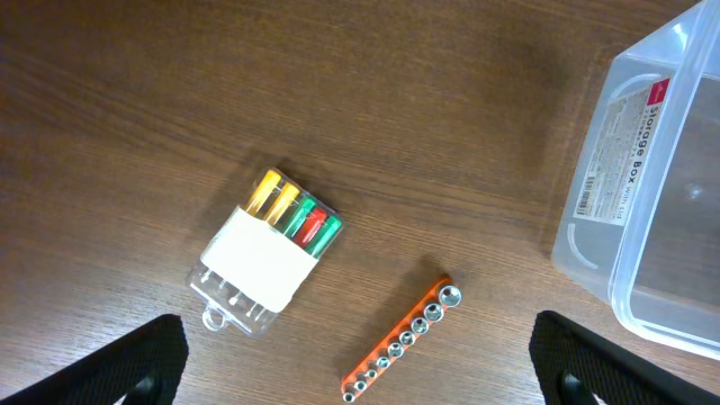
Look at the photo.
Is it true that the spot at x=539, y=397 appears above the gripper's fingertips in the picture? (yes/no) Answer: no
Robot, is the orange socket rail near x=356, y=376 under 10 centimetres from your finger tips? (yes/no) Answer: no
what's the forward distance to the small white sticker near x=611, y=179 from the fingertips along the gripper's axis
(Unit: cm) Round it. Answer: ~13 centimetres
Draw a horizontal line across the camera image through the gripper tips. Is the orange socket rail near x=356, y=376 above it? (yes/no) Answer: no
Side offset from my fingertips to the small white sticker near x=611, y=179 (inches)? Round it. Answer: 6 inches right
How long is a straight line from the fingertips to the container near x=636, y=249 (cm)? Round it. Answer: ~16 centimetres
